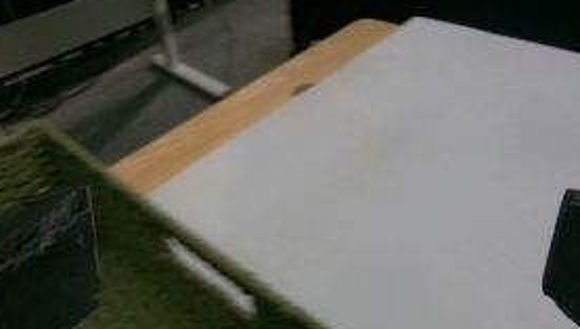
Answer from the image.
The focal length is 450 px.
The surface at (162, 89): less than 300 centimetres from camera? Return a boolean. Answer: True
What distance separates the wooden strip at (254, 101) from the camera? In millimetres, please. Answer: 597
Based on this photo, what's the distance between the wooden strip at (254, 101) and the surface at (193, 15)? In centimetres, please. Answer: 198.3
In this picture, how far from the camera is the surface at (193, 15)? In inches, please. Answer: 94.4
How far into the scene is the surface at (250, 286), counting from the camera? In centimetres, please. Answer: 22.1
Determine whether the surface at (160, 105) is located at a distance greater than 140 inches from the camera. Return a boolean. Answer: False
